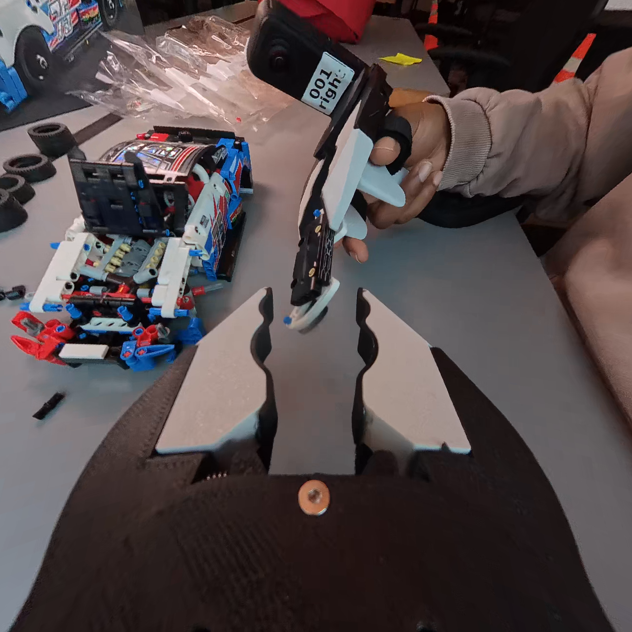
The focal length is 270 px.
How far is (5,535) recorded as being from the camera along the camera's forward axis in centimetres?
12.8

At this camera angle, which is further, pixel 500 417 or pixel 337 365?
pixel 337 365

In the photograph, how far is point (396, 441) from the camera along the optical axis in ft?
0.214

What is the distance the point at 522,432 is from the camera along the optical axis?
0.172 m

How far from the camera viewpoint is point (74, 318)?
0.557 ft

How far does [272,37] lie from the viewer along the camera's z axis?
0.191 meters

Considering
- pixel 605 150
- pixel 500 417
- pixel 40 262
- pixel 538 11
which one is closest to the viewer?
pixel 500 417

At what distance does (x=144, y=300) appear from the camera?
17.7 centimetres

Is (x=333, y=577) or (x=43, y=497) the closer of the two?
(x=333, y=577)

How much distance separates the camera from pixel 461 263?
26.8cm

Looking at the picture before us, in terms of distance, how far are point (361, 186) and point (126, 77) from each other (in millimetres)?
498

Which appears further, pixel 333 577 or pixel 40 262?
pixel 40 262

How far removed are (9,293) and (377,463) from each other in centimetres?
29.1

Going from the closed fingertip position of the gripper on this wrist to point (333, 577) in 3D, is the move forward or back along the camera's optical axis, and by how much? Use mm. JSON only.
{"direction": "back", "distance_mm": 112}

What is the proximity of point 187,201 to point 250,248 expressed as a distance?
69mm

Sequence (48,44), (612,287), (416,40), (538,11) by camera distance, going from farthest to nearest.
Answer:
(538,11)
(416,40)
(48,44)
(612,287)

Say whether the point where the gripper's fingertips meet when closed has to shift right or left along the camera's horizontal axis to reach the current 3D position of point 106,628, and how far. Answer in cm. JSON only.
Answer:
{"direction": "left", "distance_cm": 2.9}

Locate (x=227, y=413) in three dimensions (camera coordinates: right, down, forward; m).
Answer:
(-0.023, 0.026, 0.070)

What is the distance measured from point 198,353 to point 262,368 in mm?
24

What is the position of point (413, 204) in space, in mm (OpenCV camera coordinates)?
(85, -97, 231)

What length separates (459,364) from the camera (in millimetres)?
199

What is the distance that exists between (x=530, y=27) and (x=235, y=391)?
150.3cm

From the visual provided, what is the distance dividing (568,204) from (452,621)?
45.4 centimetres

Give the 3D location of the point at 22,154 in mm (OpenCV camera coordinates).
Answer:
(-377, -208, 341)

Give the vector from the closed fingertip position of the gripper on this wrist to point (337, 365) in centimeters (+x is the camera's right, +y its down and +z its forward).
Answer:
(1.6, 5.0, 4.0)

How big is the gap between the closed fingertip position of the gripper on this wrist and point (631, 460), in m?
0.223

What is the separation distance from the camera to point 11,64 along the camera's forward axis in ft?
1.164
